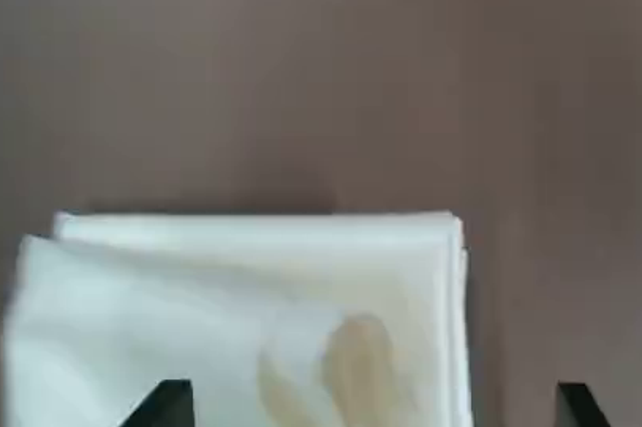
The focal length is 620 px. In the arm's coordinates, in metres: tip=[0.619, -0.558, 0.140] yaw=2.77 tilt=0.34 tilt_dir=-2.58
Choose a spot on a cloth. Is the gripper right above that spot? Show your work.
Cloth: pixel (315, 329)
Spot straight below the gripper: (340, 342)
Error right in the picture ≈ -0.012 m
Error up in the picture ≈ 0.006 m
Picture right, in the arm's axes = (cos(yaw), sin(yaw)) = (cos(2.77), sin(2.77)) = (-0.932, 0.363)
Picture up, in the arm's axes = (-sin(yaw), cos(yaw)) = (-0.363, -0.932)
Move = error right · picture right + error up · picture up = -0.012 · (-0.932, 0.363) + 0.006 · (-0.363, -0.932) = (0.009, -0.010) m
Target = tip + move = (0.619, -0.558) + (0.009, -0.010) = (0.628, -0.568) m
Length of the move = √(0.009² + (-0.010)²) = 0.013 m
Lined up (within 0.02 m)? 0.013 < 0.02, so yes
